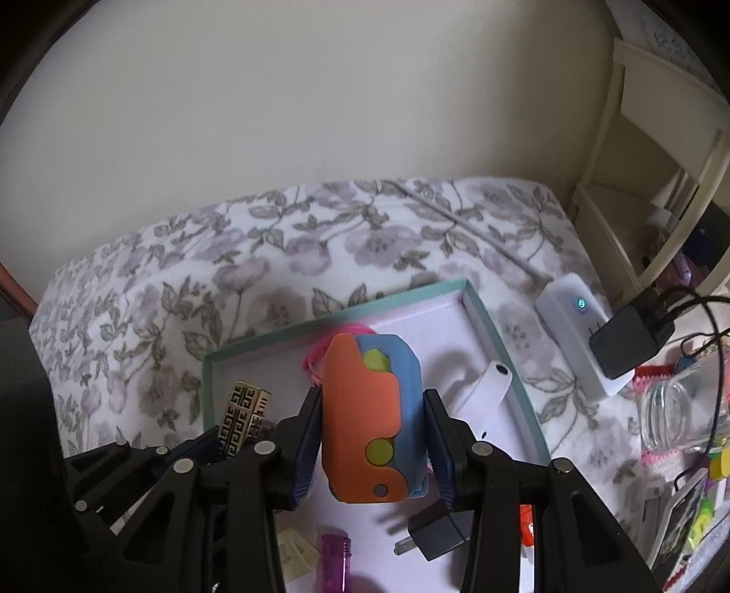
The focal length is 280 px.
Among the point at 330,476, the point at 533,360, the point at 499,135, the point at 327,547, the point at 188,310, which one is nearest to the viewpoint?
the point at 330,476

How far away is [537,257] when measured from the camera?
0.258m

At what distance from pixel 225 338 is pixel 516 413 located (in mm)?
261

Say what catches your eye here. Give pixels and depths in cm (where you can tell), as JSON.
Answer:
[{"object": "purple translucent tube", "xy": [336, 561], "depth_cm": 13.7}, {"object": "clear glass jar", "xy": [680, 415]}, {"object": "box", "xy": [484, 319], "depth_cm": 20.5}, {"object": "chunky plastic toy", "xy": [372, 411], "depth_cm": 10.2}, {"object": "dark plug adapter", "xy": [434, 532], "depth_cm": 12.2}, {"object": "white power strip", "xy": [570, 319], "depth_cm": 19.1}]

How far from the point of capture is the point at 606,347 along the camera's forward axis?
156 millimetres

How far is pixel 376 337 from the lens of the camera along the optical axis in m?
0.117

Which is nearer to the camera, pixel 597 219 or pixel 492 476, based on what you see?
pixel 492 476

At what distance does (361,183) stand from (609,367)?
34.5 cm

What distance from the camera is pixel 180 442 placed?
0.197 m

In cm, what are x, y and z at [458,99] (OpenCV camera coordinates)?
(11.0, -27.7, 25.7)

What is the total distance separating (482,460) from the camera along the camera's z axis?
0.232ft

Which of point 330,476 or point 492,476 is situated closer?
point 492,476

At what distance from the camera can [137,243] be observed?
0.358m

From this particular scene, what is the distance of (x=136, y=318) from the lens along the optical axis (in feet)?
0.896

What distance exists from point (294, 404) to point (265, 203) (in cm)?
27.8

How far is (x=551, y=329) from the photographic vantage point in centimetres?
21.4

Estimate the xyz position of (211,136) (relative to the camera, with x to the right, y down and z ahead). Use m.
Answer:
(-0.220, -0.256, 0.281)

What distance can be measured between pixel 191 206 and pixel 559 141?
1.904ft
